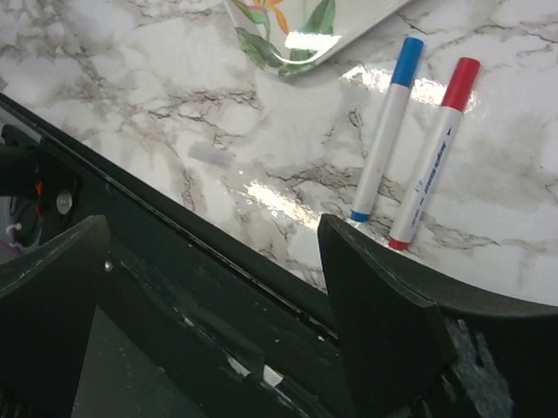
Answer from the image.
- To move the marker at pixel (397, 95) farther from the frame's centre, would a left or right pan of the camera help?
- left
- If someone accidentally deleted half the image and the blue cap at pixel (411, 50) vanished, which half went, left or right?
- right
